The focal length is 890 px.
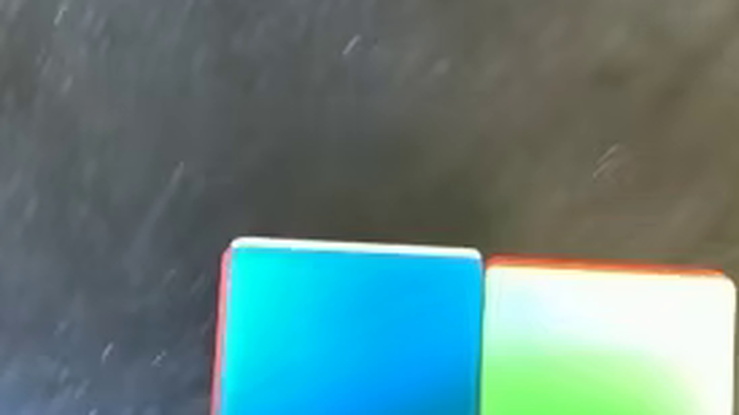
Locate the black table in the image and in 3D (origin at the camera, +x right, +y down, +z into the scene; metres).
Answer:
(6, 49), at (-0.063, -0.027, 0.163)

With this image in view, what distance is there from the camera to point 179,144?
0.164 m

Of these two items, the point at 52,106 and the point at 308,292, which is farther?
the point at 52,106

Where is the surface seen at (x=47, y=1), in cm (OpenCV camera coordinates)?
(-5.6, -3.6, 16.5)

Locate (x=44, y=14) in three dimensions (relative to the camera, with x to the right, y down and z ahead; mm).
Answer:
(-57, -34, 164)

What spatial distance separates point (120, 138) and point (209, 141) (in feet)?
0.050

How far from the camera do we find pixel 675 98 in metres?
0.180

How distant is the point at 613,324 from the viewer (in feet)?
0.269

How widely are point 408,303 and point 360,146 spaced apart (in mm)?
89

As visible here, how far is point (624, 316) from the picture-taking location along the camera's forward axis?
82mm

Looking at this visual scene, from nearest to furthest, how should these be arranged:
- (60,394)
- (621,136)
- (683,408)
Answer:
(683,408) → (60,394) → (621,136)

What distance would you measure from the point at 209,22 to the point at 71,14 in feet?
0.078

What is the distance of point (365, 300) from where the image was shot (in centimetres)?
8.2

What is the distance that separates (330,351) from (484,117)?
0.101 meters

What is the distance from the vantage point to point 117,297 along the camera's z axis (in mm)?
159

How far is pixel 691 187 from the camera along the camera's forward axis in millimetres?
178

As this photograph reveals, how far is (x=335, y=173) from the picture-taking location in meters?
0.168

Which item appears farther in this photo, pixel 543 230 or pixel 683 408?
pixel 543 230
